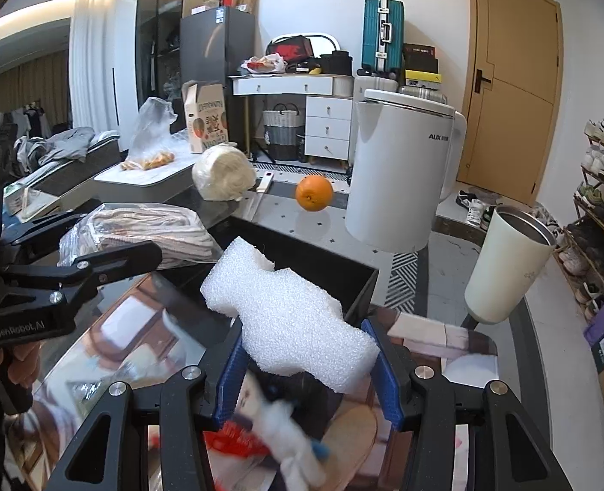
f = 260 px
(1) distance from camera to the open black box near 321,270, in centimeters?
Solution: 24.7 centimeters
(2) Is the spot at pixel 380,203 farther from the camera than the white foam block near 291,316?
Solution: Yes
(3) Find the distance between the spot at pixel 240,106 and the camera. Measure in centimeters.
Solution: 207.4 centimeters
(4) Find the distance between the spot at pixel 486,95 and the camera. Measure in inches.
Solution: 59.1 inches
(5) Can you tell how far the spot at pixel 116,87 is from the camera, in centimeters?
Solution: 216.2 centimeters
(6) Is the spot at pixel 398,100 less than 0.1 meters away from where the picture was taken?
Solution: No
